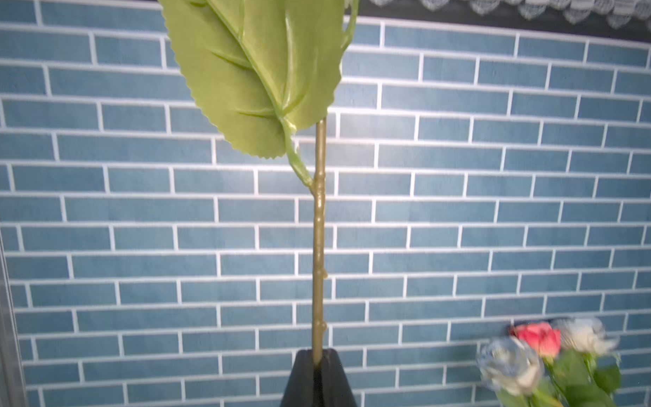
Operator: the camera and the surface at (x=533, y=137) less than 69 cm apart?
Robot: yes
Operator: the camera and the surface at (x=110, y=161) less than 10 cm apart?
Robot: no
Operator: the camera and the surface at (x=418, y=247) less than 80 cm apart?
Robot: yes
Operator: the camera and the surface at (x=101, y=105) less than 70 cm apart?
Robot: yes
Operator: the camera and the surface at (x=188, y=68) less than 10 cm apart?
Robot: yes
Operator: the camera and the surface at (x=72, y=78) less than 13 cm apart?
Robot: no
